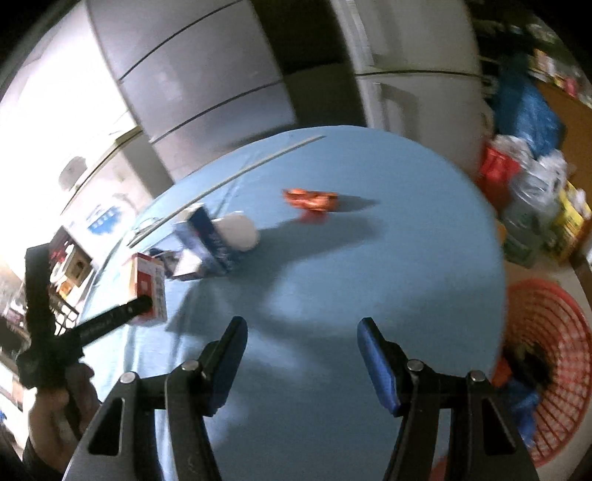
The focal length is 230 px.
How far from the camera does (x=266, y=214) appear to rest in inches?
13.34

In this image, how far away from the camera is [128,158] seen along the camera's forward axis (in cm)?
78.7

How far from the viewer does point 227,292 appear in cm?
25.7

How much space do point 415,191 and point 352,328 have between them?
20.9 centimetres

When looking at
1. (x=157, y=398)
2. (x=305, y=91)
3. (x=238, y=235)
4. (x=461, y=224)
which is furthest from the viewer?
(x=305, y=91)

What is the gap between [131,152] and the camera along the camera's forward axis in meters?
0.797

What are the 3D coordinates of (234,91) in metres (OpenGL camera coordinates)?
(-0.214, 0.553, -0.574)

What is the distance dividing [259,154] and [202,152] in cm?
35.7

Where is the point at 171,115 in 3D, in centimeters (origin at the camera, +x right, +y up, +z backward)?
(-47.2, 53.1, -61.2)

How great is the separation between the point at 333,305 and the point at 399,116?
0.756 metres

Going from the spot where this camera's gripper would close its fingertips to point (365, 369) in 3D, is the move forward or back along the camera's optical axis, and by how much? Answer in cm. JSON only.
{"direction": "forward", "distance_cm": 2.7}

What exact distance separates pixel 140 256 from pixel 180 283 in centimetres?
8.0

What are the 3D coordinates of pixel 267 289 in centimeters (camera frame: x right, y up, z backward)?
(-3.4, -3.2, -24.2)

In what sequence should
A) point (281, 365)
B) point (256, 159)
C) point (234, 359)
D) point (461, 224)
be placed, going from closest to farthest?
1. point (234, 359)
2. point (281, 365)
3. point (461, 224)
4. point (256, 159)

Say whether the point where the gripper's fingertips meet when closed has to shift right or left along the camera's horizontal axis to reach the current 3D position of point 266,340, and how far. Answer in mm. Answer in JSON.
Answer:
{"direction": "left", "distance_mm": 32}

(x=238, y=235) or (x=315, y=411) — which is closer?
(x=315, y=411)

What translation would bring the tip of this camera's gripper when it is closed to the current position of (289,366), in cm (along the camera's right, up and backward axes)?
(-0.9, -5.3, -4.9)

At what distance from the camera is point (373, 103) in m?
0.608

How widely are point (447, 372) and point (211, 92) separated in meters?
0.882

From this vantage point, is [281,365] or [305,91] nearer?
[281,365]

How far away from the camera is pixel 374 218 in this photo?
10.36 inches

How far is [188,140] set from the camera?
69.8 cm

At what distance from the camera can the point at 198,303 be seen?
260mm

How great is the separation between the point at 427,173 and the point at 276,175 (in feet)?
0.900

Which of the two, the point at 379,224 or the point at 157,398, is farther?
the point at 379,224

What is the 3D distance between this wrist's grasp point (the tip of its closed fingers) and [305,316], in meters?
0.079

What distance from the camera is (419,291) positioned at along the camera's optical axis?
0.602ft
